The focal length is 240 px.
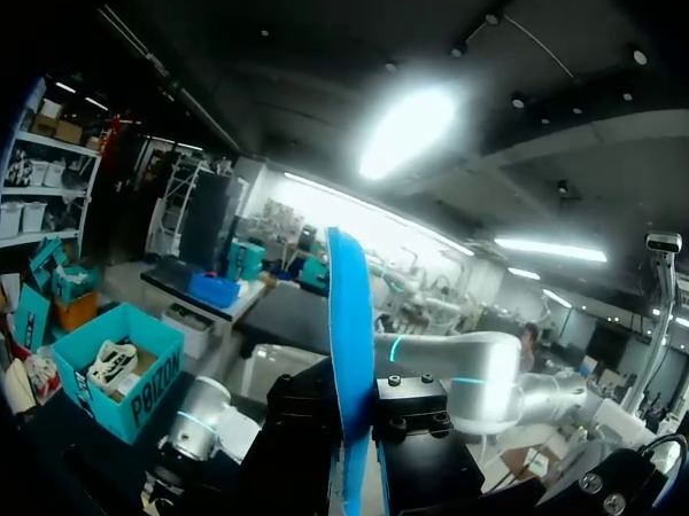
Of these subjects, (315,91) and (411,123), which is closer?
(411,123)

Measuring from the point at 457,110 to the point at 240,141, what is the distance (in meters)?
4.893

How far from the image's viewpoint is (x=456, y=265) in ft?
18.606

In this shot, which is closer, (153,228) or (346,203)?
(153,228)

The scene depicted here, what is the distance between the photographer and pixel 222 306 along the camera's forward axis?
1.368m

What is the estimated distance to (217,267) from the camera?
5.786 feet

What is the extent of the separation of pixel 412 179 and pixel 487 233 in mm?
2561

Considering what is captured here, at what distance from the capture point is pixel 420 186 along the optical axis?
14.537ft

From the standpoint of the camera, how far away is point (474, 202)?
4457 mm

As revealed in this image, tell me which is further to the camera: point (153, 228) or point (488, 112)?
point (153, 228)

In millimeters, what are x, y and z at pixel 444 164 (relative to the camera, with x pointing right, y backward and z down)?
(1566, -3404, -1496)

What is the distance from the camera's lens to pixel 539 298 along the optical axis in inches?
182.03

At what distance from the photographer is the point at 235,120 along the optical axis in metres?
4.036

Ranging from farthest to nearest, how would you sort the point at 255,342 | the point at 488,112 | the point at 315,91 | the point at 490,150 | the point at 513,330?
the point at 315,91
the point at 490,150
the point at 488,112
the point at 513,330
the point at 255,342

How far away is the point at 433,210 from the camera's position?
563.2 cm

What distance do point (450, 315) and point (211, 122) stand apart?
17.321 feet

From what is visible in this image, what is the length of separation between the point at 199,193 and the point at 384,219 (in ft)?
15.324

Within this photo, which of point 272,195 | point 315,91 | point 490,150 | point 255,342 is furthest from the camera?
point 272,195

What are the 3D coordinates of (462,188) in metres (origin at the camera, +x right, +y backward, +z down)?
(2.243, -4.148, -1.359)

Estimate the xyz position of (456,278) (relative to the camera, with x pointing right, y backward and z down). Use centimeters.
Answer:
(282.0, -566.0, 49.3)

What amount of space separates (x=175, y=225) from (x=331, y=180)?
12.246 ft

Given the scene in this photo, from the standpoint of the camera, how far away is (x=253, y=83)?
3.047m

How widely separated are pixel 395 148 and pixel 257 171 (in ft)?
13.982
